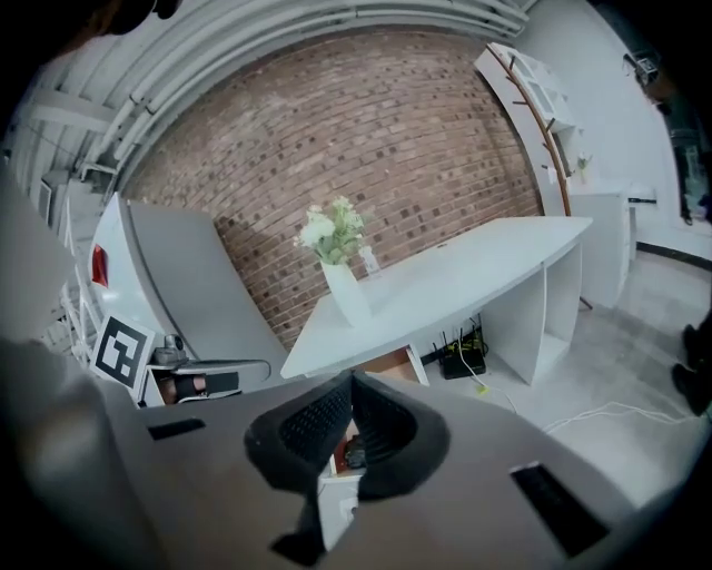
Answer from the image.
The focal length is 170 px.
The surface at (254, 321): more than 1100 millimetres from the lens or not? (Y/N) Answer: N.
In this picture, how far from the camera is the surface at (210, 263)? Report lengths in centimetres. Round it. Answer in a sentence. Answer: The surface at (210, 263) is at a depth of 63 centimetres.
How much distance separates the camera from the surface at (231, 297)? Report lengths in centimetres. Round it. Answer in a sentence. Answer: Seen from the camera, the surface at (231, 297) lies at a depth of 70 centimetres.
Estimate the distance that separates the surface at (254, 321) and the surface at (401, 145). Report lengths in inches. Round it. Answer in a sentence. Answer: The distance of the surface at (254, 321) from the surface at (401, 145) is about 48 inches.
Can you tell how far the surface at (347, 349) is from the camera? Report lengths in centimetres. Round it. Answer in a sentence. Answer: Seen from the camera, the surface at (347, 349) lies at a depth of 38 centimetres.
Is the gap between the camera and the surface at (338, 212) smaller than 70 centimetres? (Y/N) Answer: Y.
